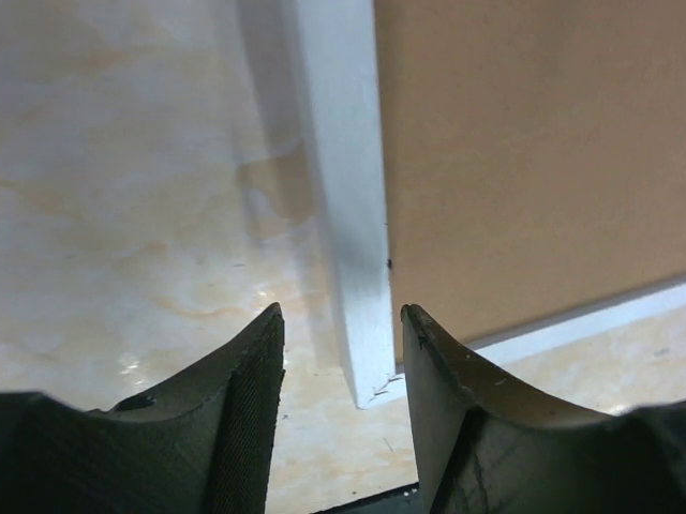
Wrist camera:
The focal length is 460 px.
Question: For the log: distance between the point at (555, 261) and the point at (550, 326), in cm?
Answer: roughly 3.6 cm

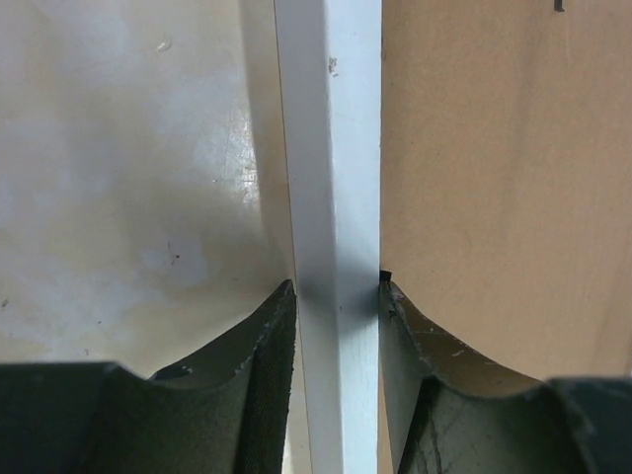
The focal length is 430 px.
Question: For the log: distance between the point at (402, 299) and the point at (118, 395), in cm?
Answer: roughly 9.9 cm

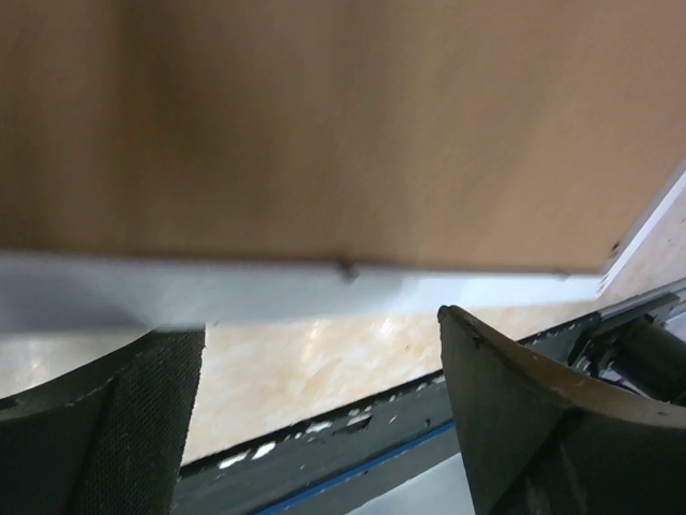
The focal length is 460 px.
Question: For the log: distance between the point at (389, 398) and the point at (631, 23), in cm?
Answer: roughly 21.2 cm

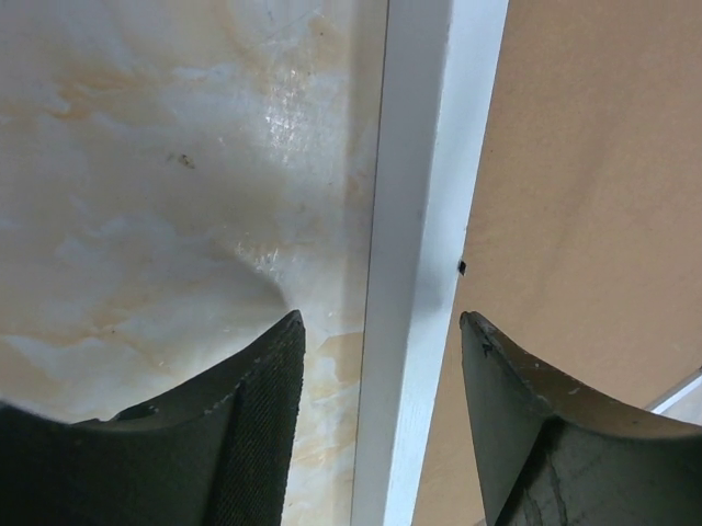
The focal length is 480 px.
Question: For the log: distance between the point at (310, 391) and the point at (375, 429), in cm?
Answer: roughly 3.5 cm

